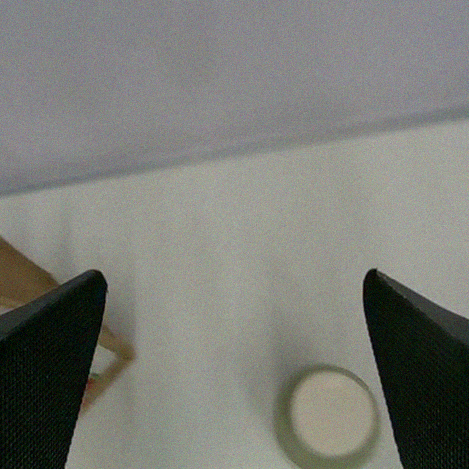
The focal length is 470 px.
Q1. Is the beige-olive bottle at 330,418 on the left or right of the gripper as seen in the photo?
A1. Right, as far as I can tell.

